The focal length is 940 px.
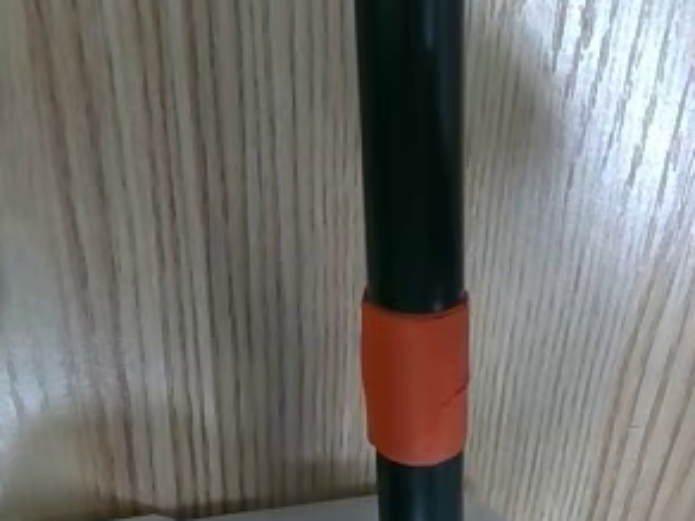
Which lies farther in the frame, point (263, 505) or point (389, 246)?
point (263, 505)

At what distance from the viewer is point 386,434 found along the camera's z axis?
112 mm

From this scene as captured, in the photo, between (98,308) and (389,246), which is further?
(98,308)

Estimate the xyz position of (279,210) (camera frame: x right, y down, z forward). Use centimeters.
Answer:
(-0.9, -0.7, 12.8)

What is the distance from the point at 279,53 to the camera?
11.8 centimetres

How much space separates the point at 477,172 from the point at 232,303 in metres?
0.04

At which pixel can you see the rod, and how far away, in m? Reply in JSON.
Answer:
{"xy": [403, 36], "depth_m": 0.085}

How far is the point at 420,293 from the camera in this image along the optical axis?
0.10 metres

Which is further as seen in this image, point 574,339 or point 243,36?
point 574,339

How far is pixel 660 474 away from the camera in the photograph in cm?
17.1

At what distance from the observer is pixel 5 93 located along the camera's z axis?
0.11m

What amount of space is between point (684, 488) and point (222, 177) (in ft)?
0.36

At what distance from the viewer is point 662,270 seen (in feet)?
0.48

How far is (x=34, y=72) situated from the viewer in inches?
4.45

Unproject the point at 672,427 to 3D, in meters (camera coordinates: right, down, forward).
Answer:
(0.060, 0.031, 0.165)

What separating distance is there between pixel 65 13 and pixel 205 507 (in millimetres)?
79

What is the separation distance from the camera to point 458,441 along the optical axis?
114mm

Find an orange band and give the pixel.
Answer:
(412, 377)

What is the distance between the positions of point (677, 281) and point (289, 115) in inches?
2.78
